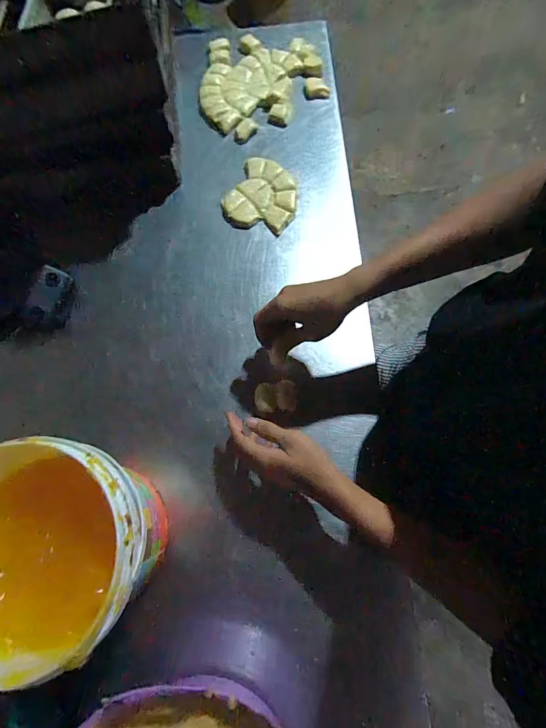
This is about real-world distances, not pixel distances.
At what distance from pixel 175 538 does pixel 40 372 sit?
1.195 ft

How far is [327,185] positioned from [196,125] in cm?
26.4

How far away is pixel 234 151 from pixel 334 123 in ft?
0.645

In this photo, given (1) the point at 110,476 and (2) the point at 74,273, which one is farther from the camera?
(2) the point at 74,273

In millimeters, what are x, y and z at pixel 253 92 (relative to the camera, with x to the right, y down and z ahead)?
(-38, -507, 724)

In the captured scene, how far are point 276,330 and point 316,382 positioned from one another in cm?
11.6

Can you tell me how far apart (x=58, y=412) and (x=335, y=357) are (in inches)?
18.48

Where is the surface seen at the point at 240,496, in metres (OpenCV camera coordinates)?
(-0.048, 0.195, 0.502)

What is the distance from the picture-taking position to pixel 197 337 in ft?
1.922

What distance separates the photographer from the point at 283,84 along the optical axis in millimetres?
730

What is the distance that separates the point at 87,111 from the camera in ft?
1.825

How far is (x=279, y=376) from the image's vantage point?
0.537m

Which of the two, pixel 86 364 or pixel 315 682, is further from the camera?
pixel 86 364

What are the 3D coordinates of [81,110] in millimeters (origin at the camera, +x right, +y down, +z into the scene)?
(-281, -366, 553)

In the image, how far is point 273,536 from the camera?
48.4 centimetres

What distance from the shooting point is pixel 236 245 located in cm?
62.1

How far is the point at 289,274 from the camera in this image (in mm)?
604

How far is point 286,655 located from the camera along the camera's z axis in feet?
1.316

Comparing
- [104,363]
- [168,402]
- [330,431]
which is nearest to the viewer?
[330,431]

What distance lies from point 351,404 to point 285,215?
0.342 meters

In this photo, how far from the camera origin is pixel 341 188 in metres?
0.646

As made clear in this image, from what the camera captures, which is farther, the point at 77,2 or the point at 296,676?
the point at 77,2

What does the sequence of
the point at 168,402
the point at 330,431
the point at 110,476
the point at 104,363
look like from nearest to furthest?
the point at 110,476 < the point at 330,431 < the point at 168,402 < the point at 104,363
